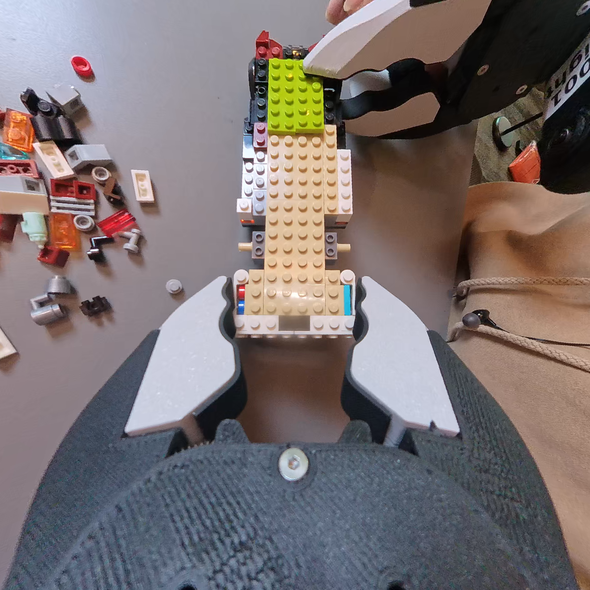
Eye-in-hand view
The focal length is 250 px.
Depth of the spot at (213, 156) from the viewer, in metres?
I'd estimate 0.154 m.

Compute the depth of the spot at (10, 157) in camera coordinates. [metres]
Looks like 0.110 m.

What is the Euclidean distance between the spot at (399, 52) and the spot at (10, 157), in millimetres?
They're about 197 mm apart.

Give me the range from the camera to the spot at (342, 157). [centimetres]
Depth: 14.5 cm.

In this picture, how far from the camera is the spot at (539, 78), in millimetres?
Depth: 157 mm.

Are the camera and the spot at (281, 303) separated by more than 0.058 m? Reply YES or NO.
YES

